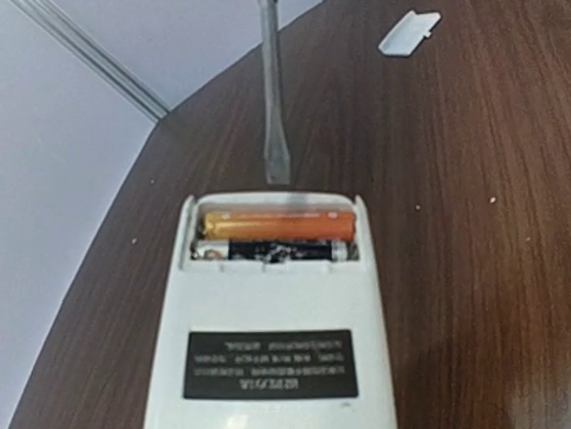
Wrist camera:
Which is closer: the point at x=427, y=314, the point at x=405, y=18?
point at x=427, y=314
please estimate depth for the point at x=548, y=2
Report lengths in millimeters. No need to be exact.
257
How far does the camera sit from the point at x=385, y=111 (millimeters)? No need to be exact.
312
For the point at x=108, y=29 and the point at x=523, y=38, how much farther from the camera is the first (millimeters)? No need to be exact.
487
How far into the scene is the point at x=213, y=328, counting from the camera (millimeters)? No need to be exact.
102
